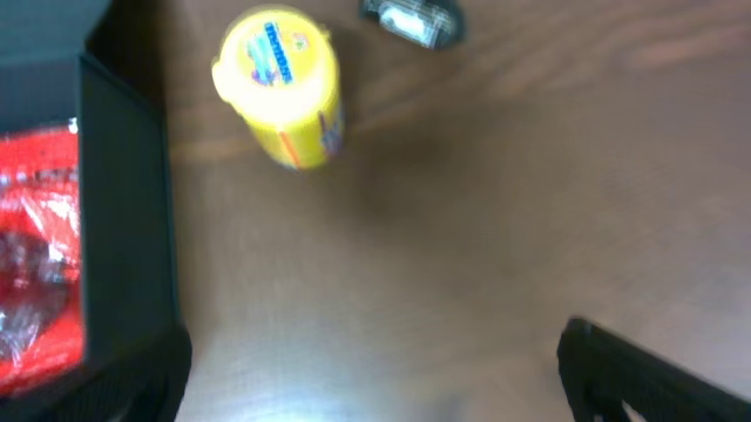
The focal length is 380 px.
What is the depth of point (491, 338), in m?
0.241
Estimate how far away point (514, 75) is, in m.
0.278
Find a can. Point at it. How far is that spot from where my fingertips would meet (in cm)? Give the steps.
Where the fingertips would meet: pixel (371, 348), depth ~ 9.5 cm
Can: pixel (275, 69), depth ~ 17.3 cm
Ahead = object depth - fingertip depth = 17.3 - 9.5 = 7.8 cm
Right of the fingertips ~ -4.4 cm
Down from the fingertips ~ -9.8 cm
Distance = sqrt(ahead**2 + right**2 + down**2) = sqrt(7.8**2 + (-4.4)**2 + (-9.8)**2) = 13.3 cm
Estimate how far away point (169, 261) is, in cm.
24.3
